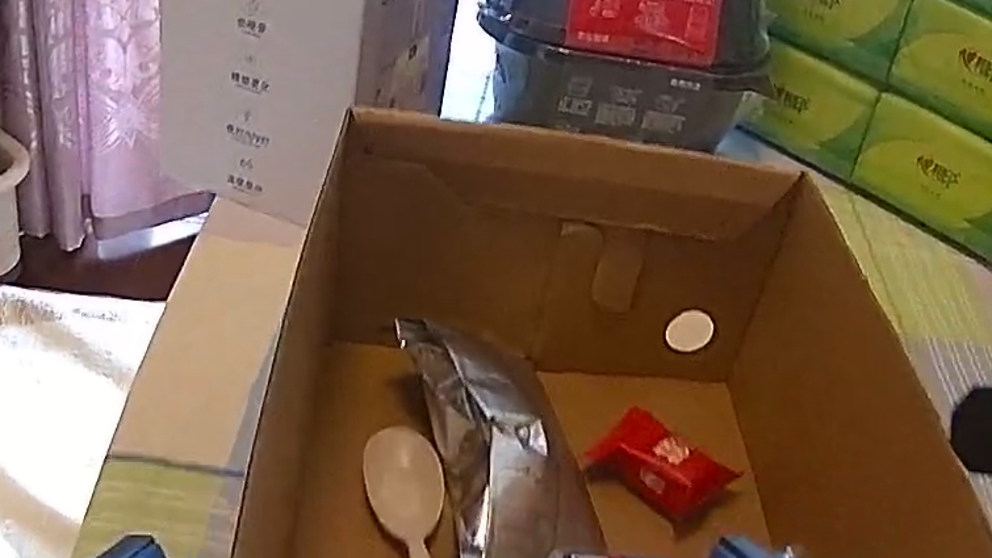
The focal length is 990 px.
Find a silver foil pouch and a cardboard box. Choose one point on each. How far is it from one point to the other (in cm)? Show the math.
Silver foil pouch: pixel (499, 477), depth: about 35.0 cm
Cardboard box: pixel (870, 326), depth: about 34.6 cm
Offset across the image: about 15.1 cm
Depth offset = 35.0 - 34.6 = 0.4 cm
Distance = sqrt(offset across the image^2 + depth offset^2) = sqrt(15.1^2 + 0.4^2) = 15.1 cm
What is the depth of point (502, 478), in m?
0.349
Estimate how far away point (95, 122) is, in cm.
163.6
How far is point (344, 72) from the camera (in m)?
0.500
